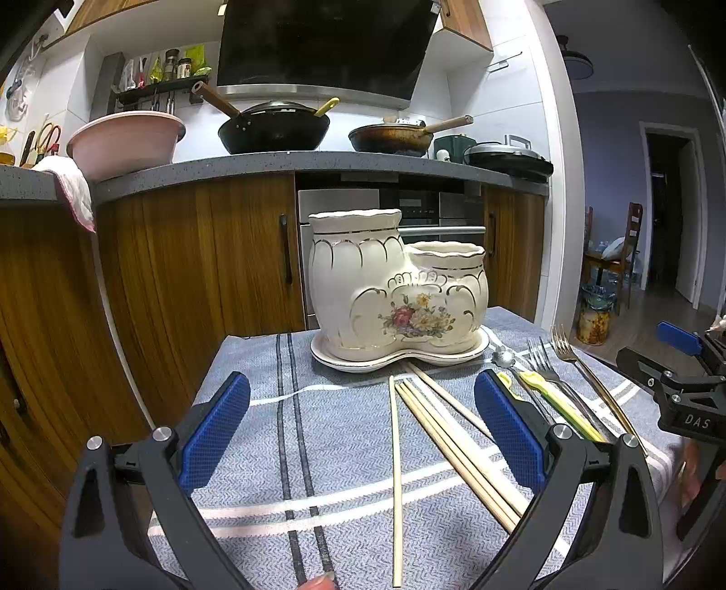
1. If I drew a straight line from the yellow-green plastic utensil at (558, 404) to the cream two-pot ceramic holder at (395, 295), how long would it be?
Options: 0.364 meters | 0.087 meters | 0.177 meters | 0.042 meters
0.177 meters
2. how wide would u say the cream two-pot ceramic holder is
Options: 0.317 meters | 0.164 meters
0.164 meters
